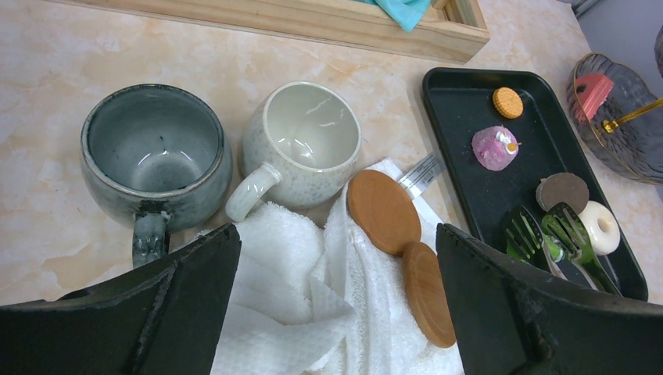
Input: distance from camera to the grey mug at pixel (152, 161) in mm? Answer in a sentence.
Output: The camera is 278 millimetres from the grey mug at pixel (152, 161).
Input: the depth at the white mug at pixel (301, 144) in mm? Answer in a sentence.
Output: The depth is 328 millimetres.
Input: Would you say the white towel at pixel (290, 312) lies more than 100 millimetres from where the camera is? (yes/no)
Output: Yes.
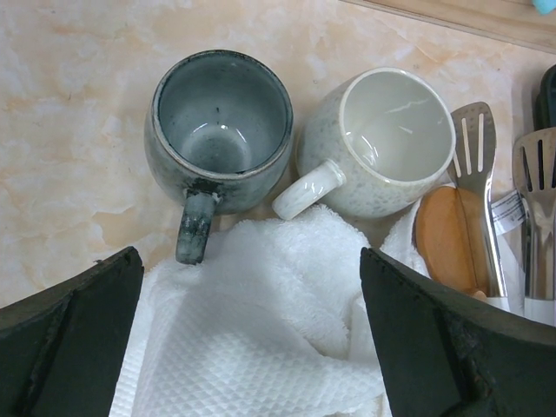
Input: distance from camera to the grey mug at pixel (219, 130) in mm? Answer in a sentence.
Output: The camera is 289 millimetres from the grey mug at pixel (219, 130).
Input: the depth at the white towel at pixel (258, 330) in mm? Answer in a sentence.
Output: The depth is 181 millimetres.
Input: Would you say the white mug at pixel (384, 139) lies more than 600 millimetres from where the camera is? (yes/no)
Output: No.
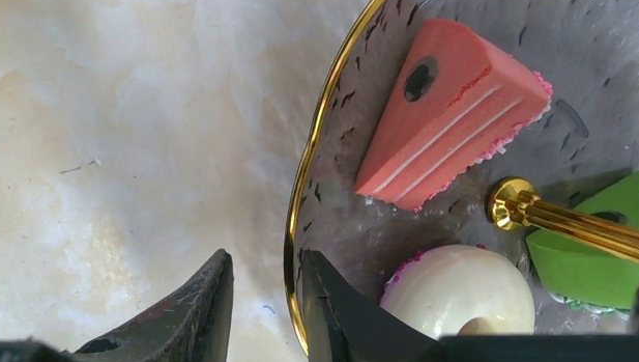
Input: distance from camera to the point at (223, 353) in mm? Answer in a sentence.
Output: The camera is 119 millimetres from the point at (223, 353).
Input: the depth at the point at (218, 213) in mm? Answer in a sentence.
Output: The depth is 174 millimetres.
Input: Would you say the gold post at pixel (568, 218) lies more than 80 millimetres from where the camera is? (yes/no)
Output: Yes.
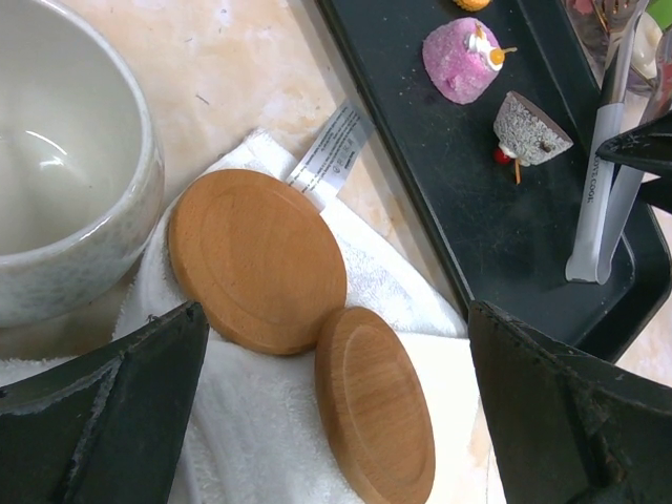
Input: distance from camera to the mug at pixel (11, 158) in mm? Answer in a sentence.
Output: The camera is 176 millimetres from the mug at pixel (11, 158).
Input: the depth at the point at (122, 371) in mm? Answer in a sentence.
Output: The depth is 90 millimetres.
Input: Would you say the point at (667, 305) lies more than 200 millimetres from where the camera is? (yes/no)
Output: Yes.
